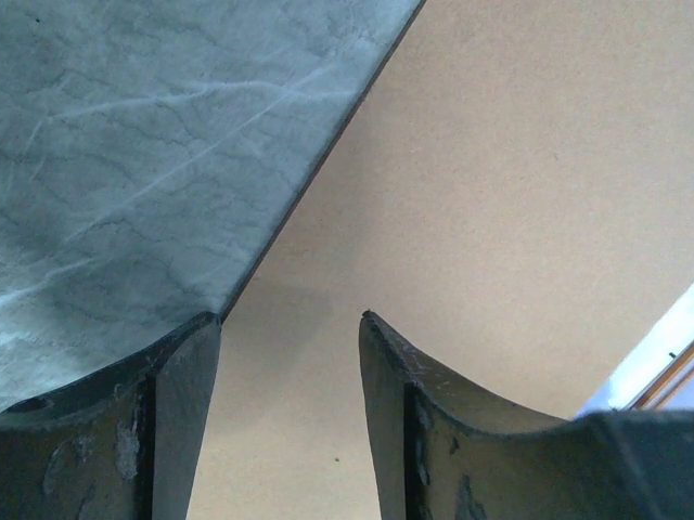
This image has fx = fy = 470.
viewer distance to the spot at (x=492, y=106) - 6.3in.
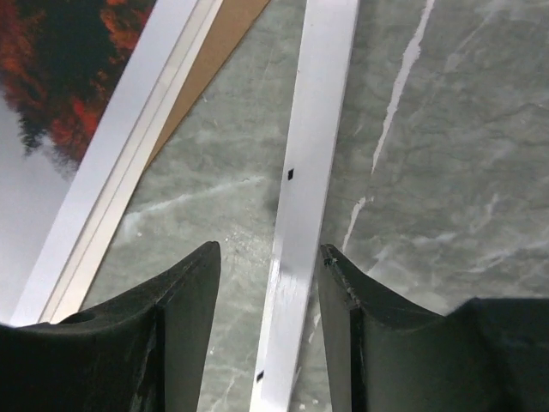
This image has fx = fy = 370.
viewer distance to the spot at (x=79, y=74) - 7.3in.
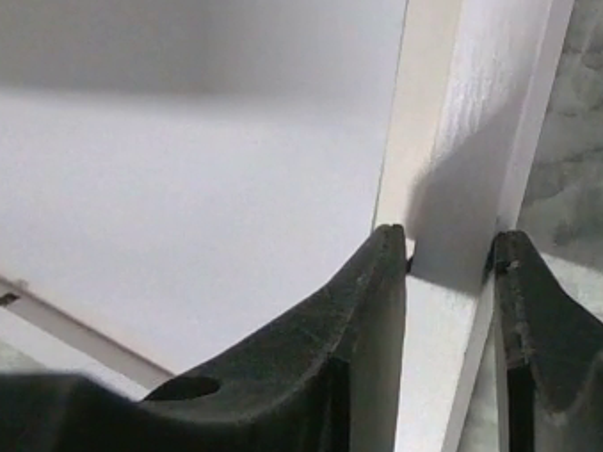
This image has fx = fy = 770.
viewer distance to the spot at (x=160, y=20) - 7.1in.
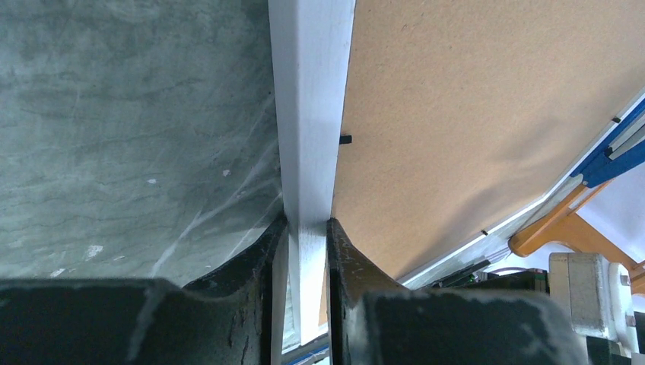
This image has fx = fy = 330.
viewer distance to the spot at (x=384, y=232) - 8.7in.
